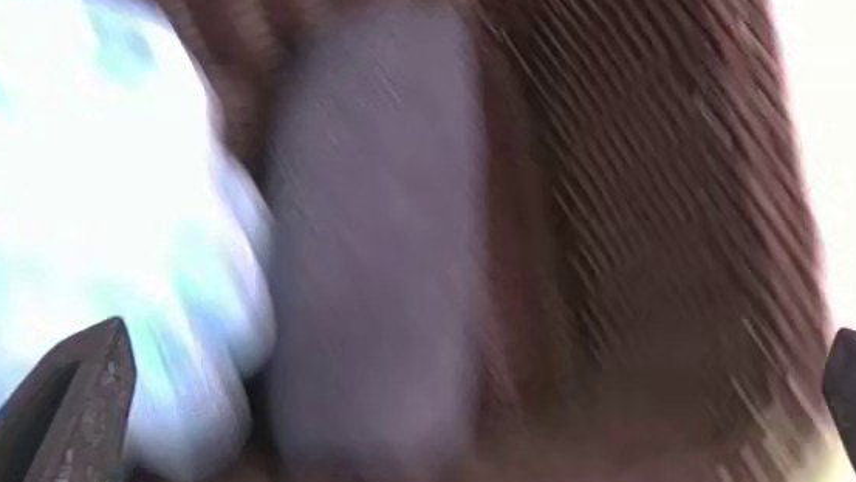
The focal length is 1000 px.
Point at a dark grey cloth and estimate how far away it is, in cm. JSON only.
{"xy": [380, 130], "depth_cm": 26.9}
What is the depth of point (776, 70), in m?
0.227
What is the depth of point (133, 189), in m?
0.209
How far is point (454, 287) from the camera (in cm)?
26.5
